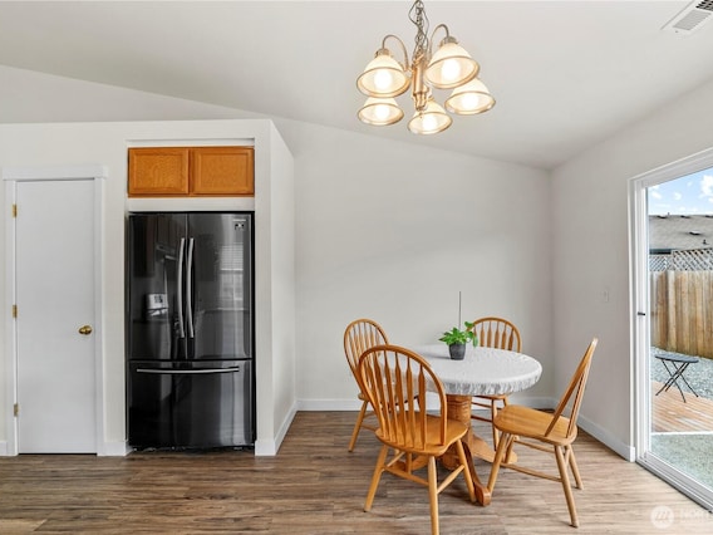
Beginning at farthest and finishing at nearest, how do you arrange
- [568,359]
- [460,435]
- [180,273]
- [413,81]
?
[568,359] → [180,273] → [460,435] → [413,81]

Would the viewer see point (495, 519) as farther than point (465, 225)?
No

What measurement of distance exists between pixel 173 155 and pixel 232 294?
119 cm

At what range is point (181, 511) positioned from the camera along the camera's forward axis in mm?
2165

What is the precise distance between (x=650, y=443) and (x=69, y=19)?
520 cm

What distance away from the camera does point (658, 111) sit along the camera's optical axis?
2.35 metres

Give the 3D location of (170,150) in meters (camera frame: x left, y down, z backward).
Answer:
(1.45, -0.92, -2.84)

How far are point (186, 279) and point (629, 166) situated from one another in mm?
3412

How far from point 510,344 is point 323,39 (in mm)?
2746

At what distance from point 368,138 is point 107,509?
11.8 feet

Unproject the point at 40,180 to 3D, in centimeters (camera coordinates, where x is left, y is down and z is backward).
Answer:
(245, -68, -285)

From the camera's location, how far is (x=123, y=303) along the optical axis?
282 centimetres

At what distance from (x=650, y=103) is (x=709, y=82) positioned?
0.31 meters

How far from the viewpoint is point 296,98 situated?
10.7 feet

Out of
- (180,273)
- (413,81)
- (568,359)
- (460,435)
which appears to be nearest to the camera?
(413,81)

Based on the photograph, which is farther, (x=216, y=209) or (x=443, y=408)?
(x=216, y=209)

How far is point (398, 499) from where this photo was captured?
87.4 inches

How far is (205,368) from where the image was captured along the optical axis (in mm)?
2747

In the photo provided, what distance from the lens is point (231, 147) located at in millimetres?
2823

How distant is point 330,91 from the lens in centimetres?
299

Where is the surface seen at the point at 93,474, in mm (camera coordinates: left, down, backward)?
(1857, 1461, -2580)

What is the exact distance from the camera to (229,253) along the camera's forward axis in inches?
108

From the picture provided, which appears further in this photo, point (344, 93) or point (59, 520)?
point (344, 93)
